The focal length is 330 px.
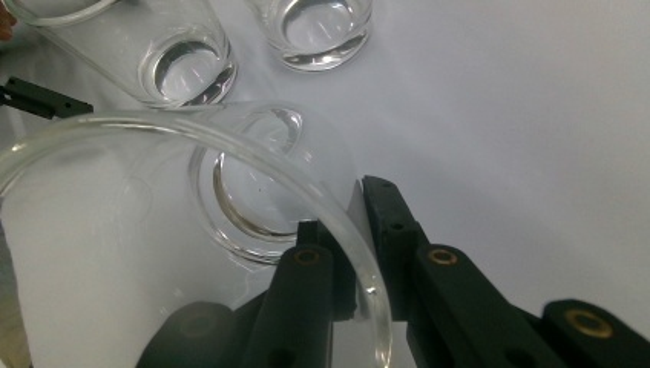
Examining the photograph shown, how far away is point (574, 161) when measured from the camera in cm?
15.4

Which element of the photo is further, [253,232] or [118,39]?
[118,39]

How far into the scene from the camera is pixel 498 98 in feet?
0.56

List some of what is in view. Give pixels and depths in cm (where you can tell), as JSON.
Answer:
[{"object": "smooth white mat", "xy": [497, 115], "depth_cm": 16.8}, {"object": "clear tumbler", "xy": [230, 190]}]

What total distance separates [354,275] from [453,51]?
157mm

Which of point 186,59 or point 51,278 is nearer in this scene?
point 51,278

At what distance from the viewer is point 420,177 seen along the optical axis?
16.5cm

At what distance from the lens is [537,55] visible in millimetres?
175

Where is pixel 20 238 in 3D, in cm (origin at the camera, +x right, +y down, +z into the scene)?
(-18.0, 3.3, 19.6)

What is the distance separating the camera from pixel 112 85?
22.6 centimetres

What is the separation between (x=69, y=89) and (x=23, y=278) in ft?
0.42

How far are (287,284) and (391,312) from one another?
0.03 m

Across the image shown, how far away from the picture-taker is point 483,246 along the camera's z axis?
0.15m

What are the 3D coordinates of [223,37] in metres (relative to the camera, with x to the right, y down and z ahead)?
(-0.065, -0.094, 0.213)

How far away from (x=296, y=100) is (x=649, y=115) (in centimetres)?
17.3

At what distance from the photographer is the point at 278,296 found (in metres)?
0.06

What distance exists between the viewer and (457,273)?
0.212 ft

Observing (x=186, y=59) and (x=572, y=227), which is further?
(x=186, y=59)
